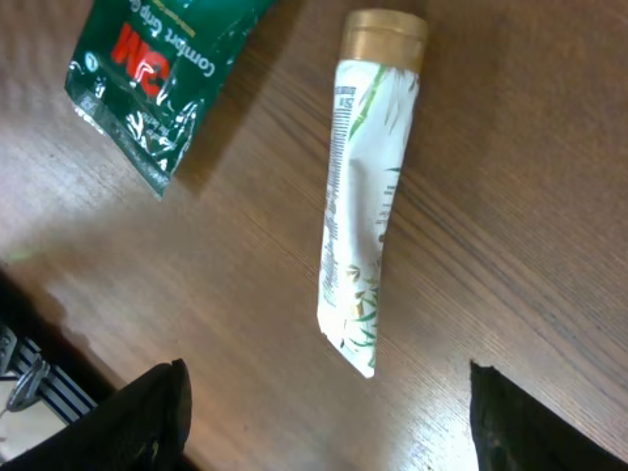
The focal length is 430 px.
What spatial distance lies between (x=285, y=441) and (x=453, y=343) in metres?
0.175

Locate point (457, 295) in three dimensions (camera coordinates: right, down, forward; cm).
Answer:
(9.6, 4.0, 28.3)

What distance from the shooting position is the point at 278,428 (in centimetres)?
36.5

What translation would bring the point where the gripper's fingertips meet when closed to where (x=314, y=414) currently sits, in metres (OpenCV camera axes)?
(-0.001, 0.112, 0.253)

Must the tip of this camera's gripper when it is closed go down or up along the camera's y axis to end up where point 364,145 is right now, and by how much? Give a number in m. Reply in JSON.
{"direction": "up", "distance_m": 0.084}

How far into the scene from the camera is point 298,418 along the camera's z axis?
1.162ft

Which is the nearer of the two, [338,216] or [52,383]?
[338,216]

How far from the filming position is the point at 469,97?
25.5cm

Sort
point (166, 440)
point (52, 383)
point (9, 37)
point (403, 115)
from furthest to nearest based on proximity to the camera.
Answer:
1. point (52, 383)
2. point (9, 37)
3. point (403, 115)
4. point (166, 440)

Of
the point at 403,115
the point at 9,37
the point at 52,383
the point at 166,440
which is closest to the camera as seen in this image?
the point at 166,440

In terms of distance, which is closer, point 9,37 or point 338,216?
point 338,216

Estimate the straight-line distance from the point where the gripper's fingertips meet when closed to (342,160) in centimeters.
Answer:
16.4

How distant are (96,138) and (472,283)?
328 millimetres

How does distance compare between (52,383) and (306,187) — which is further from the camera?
(52,383)

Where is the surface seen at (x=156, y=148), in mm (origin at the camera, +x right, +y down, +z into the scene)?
(-120, -66, 325)

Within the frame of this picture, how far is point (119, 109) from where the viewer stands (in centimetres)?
33.2

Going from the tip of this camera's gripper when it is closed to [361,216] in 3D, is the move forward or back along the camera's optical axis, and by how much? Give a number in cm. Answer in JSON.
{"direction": "forward", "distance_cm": 14.8}

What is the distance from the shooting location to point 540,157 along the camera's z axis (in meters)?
0.248

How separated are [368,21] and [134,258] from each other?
0.922 ft

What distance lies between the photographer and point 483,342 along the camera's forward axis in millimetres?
283

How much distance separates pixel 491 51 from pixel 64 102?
1.134ft

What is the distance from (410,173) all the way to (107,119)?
0.797 feet

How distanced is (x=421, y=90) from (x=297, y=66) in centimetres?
8.6

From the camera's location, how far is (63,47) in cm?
35.9

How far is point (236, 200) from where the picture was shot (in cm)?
33.0

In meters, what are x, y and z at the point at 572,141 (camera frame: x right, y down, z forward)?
(0.149, -0.054, 0.240)

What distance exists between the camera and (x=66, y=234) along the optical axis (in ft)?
1.336
